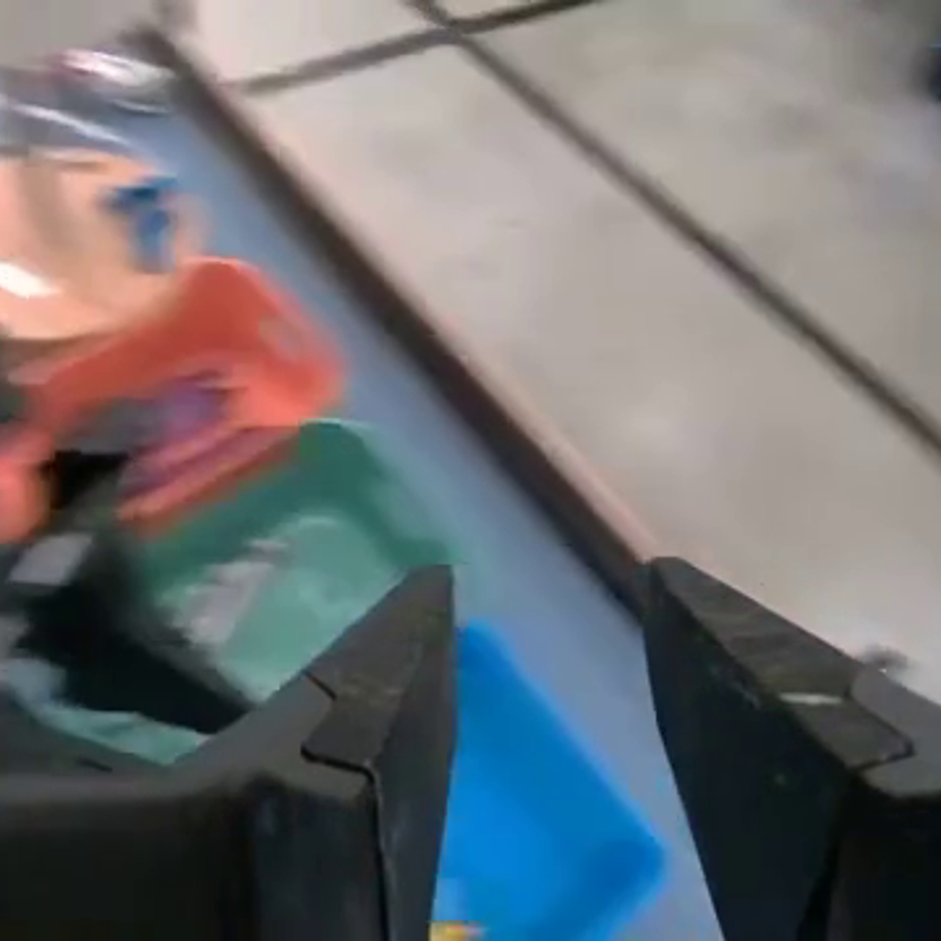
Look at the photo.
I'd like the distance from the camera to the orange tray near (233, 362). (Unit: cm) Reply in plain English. The range from the camera to the orange tray near (233, 362) is 43.1 cm.
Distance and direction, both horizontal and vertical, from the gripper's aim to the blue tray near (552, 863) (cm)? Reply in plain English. Aligning the claw with the blue tray near (552, 863) in the gripper frame takes 2.4 cm right and 20.3 cm down.
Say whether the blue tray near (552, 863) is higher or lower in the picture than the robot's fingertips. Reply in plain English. The blue tray near (552, 863) is lower in the picture.
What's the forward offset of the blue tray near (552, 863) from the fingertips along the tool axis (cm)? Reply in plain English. Counting only the direction the gripper points, the blue tray near (552, 863) is ahead of the jaw tips by 15.6 cm.
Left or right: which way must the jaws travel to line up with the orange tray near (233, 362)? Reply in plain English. To center on the orange tray near (233, 362), the arm must translate left.
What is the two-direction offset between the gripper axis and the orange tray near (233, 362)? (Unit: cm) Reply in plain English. In the gripper frame, pointing the fingers straight at the orange tray near (233, 362) calls for a shift of 12.7 cm left and 4.7 cm down.
